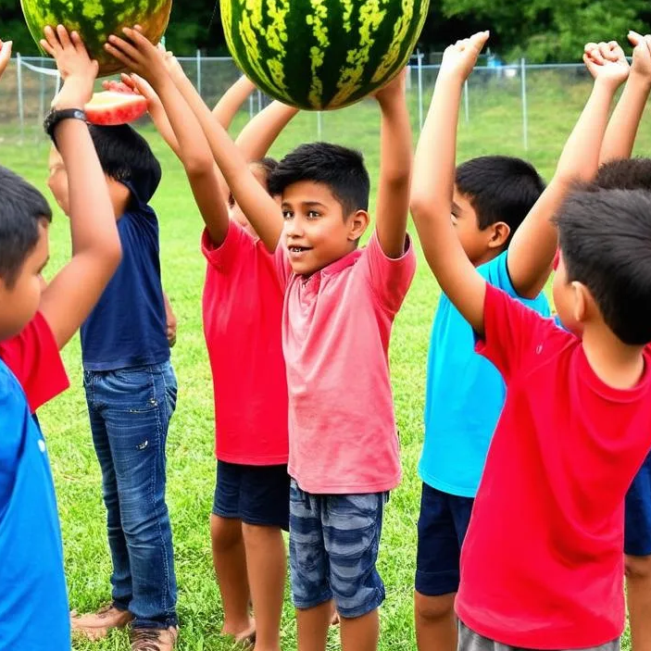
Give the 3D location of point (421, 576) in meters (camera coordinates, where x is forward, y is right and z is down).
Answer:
(3.63, 0.31, 0.81)

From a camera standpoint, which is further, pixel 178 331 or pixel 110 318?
pixel 178 331

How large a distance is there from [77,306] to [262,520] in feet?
5.39

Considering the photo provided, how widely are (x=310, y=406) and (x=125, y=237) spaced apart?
48.2 inches

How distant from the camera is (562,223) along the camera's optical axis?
8.88ft

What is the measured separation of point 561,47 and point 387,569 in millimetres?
27871

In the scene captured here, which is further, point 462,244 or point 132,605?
point 132,605

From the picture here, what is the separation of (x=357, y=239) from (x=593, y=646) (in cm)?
166

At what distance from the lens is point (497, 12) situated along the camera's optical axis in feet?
108

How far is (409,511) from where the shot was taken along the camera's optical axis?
573cm

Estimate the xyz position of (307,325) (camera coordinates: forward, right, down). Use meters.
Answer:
(3.73, -0.06, 0.00)

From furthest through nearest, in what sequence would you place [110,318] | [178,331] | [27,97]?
[27,97]
[178,331]
[110,318]

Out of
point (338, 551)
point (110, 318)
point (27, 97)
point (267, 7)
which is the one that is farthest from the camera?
point (27, 97)

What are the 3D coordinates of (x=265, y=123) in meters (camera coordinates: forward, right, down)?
(4.18, -0.22, -0.75)

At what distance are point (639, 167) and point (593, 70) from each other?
320mm

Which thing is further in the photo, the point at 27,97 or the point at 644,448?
the point at 27,97

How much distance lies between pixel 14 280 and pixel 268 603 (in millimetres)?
2090

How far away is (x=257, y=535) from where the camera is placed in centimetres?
418

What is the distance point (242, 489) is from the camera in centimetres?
426

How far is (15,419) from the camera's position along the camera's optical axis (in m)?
2.48

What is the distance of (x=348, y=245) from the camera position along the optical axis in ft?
12.5

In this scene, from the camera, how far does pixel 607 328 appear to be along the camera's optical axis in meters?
2.66

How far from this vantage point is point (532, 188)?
3738mm
